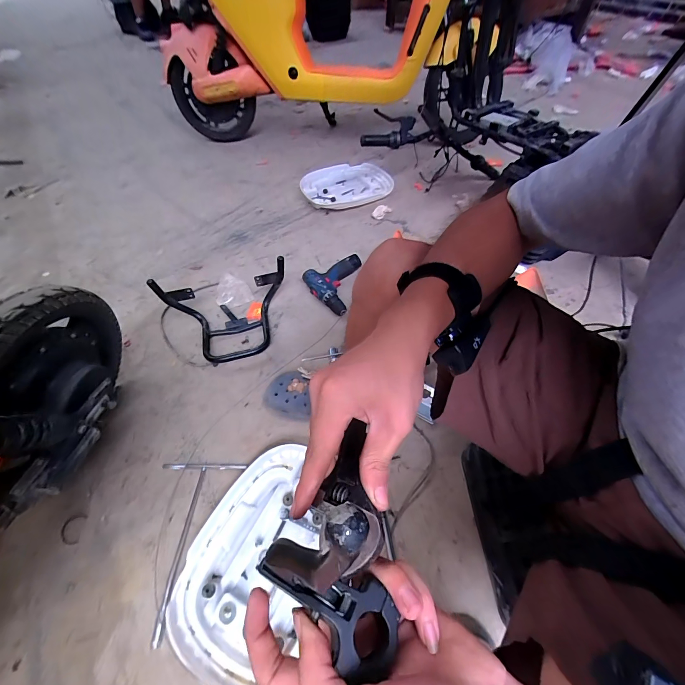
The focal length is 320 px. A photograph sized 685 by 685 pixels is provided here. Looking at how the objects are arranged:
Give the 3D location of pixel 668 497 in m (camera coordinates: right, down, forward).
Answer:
(0.273, 0.130, 0.266)

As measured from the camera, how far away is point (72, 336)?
1.884 ft

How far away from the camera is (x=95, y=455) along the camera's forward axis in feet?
2.263

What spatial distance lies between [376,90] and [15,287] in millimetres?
1573

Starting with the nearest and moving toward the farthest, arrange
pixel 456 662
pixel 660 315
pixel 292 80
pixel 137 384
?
1. pixel 456 662
2. pixel 660 315
3. pixel 137 384
4. pixel 292 80

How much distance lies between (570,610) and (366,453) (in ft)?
0.898

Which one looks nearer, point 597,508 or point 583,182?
point 583,182

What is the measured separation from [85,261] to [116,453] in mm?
767

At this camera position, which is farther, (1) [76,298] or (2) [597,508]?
(1) [76,298]

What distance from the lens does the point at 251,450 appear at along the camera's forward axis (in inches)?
27.20

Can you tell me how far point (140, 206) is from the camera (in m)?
1.227

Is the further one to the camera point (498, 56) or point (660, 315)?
point (498, 56)

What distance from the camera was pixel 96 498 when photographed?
640mm

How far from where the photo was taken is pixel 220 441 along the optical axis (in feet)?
2.297

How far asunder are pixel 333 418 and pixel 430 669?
139mm

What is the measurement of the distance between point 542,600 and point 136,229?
1.407 meters

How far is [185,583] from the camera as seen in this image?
0.540m

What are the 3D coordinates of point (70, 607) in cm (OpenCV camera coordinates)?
(-46.6, 45.4, 54.3)

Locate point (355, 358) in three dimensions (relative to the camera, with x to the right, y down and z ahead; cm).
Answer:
(0.9, 1.2, 22.8)

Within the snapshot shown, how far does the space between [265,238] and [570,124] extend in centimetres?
180.7

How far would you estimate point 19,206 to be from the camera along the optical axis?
1.311m

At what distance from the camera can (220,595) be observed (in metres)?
0.532

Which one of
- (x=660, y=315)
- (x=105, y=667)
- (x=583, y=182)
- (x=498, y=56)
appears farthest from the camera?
(x=498, y=56)
